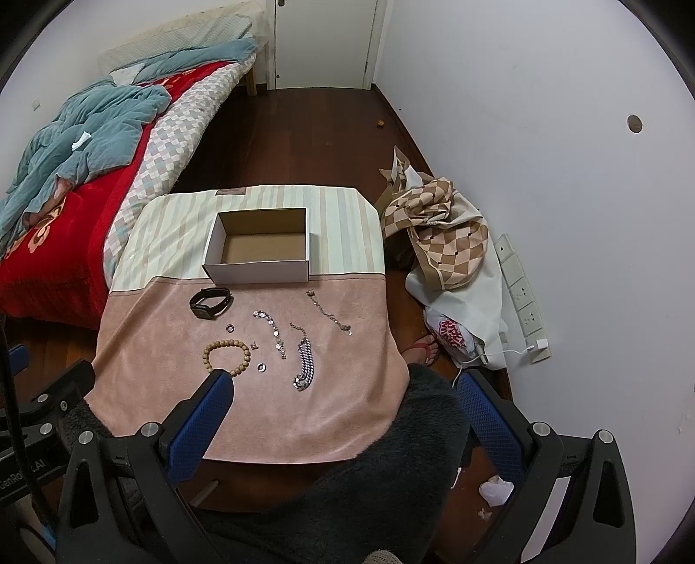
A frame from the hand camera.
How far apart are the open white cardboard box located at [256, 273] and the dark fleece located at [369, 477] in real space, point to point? Approximately 36.3 cm
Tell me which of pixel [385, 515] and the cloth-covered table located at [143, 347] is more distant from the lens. The cloth-covered table located at [143, 347]
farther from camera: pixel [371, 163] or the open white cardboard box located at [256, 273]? Pixel [371, 163]
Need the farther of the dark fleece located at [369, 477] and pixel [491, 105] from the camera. Pixel [491, 105]
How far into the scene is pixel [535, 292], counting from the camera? Approximately 68.1 cm
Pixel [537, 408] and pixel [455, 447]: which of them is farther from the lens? Pixel [537, 408]
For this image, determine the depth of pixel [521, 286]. Approximately 73.7 cm
